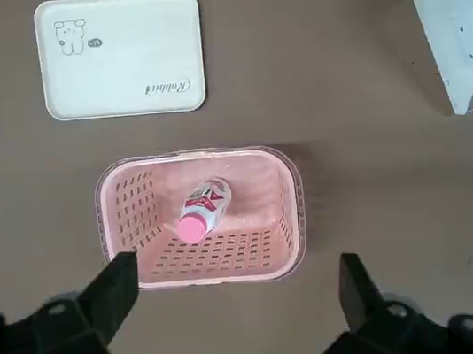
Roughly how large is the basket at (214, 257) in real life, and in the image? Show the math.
Physical size: about 29.9 cm
Edges: (98, 225), (304, 209)
Size in the image = sqrt((304 - 98)^2 + (225 - 209)^2) = 207 px
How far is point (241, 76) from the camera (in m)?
0.639
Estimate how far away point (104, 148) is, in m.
0.661
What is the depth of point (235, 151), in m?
0.481
